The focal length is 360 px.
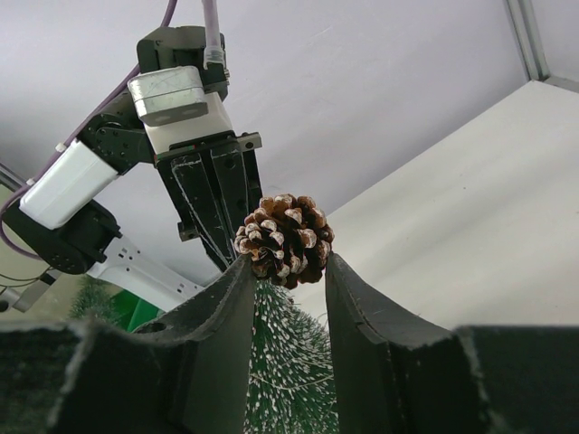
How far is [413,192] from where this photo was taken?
2.396 ft

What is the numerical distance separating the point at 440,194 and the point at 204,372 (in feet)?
2.266

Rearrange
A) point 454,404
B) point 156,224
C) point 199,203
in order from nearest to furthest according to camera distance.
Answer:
1. point 454,404
2. point 199,203
3. point 156,224

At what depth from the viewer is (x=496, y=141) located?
68.5cm

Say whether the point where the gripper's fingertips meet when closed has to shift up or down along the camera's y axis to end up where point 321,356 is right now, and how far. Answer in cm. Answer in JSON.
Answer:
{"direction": "down", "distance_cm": 8.5}

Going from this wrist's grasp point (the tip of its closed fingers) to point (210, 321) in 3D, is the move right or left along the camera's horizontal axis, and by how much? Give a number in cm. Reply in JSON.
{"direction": "left", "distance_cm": 1.7}

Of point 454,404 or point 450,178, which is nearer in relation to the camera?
point 454,404

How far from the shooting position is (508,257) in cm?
50.8

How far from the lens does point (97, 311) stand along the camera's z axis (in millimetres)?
789

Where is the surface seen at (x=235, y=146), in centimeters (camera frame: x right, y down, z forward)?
(-4.3, -5.3, 26.1)

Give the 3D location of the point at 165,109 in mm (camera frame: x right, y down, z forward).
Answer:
(-82, -70, 225)

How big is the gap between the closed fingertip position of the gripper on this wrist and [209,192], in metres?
0.141

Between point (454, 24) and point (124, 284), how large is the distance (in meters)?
0.767

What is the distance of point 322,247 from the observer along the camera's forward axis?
14.5 centimetres

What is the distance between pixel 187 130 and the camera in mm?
257

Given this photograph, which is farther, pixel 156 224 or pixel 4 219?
pixel 156 224

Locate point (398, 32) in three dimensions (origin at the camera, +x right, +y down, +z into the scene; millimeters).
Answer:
(205, -367, 687)

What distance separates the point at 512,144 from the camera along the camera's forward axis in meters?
0.653

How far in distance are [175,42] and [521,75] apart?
0.773 metres

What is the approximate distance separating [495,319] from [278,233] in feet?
1.432

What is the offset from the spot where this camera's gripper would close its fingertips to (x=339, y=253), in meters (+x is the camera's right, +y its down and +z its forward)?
(0.097, 0.055, 0.593)

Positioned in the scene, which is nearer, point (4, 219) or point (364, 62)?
point (4, 219)

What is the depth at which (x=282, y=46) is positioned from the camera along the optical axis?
680 millimetres

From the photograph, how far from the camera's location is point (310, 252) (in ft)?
0.478

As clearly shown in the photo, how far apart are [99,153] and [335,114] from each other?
1.713 ft

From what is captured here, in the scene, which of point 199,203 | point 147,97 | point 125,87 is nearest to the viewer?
point 147,97

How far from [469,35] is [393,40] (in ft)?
0.515
